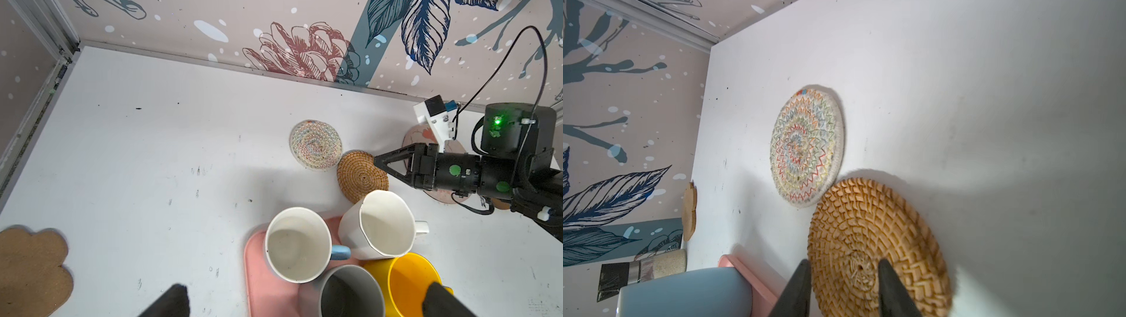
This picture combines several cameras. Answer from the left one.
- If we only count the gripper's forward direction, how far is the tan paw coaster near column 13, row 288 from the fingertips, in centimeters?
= 13.8
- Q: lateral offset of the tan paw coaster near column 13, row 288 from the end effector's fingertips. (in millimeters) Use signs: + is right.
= -346
